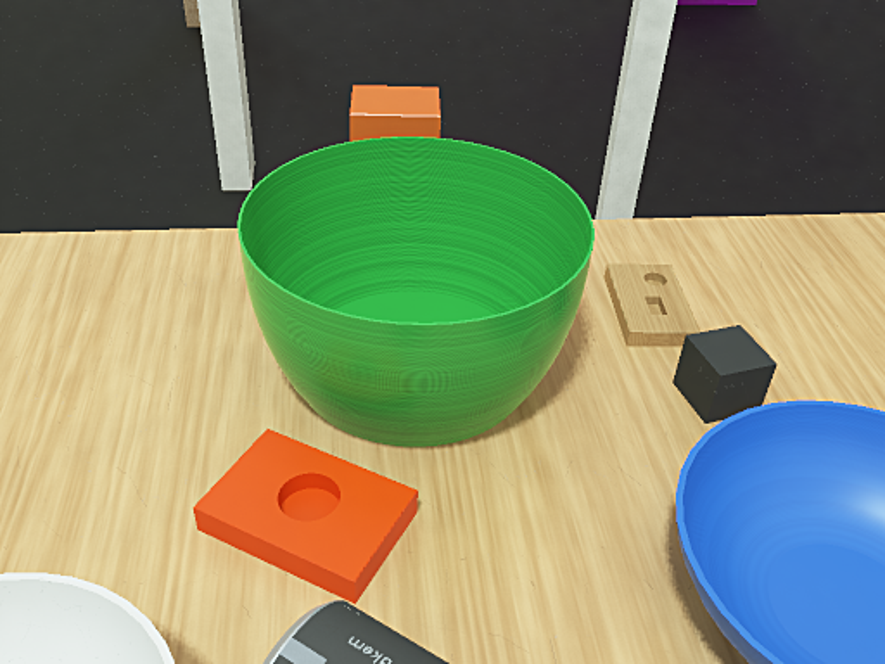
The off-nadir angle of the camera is 51°.
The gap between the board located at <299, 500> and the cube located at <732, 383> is 17.5 cm.
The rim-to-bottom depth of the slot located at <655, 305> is 0.7 cm.
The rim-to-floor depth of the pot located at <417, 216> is 9.9 cm.
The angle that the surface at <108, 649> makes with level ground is 65°.
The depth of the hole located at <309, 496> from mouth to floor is 1.1 cm.
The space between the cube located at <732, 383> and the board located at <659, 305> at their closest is 2.6 cm.
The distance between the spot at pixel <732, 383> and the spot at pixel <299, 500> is 24.0 cm.
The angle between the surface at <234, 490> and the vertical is 90°.
